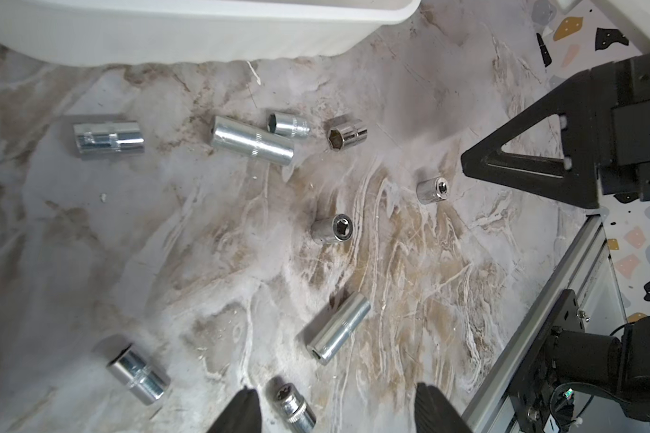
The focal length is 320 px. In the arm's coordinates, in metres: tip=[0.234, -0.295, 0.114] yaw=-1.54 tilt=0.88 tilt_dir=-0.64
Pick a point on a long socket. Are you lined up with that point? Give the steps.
Long socket: pixel (251, 141)
Going straight down, the gripper lands at: (228, 350)
Error right in the picture ≈ 0.000 m
Error up in the picture ≈ 0.108 m
Picture right, in the arm's axes = (cos(yaw), sin(yaw)) = (cos(-1.54), sin(-1.54)) = (0.031, -1.000)
Picture up, in the arm's axes = (-sin(yaw), cos(yaw)) = (1.000, 0.031)
Move = error right × picture right + error up × picture up = 0.000 × (0.031, -1.000) + 0.108 × (1.000, 0.031) = (0.108, 0.003) m
New position = tip + move = (0.234, -0.295) + (0.108, 0.003) = (0.342, -0.292) m
Distance to move = √(0.108² + 0.003²) = 0.108 m
Lined up (within 0.02 m)? 0.108 ≥ 0.02, so no
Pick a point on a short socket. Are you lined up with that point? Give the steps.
Short socket: pixel (291, 403)
Going straight down, the gripper lands at: (228, 350)
Error right in the picture ≈ 0.033 m
Error up in the picture ≈ -0.028 m
Picture right, in the arm's axes = (cos(yaw), sin(yaw)) = (cos(-1.54), sin(-1.54)) = (0.031, -1.000)
Picture up, in the arm's axes = (-sin(yaw), cos(yaw)) = (1.000, 0.031)
Move = error right × picture right + error up × picture up = 0.033 × (0.031, -1.000) + (-0.028) × (1.000, 0.031) = (-0.027, -0.034) m
New position = tip + move = (0.234, -0.295) + (-0.027, -0.034) = (0.207, -0.329) m
Distance to move = √((-0.027)² + (-0.034)²) = 0.043 m
Lined up (within 0.02 m)? 0.043 ≥ 0.02, so no
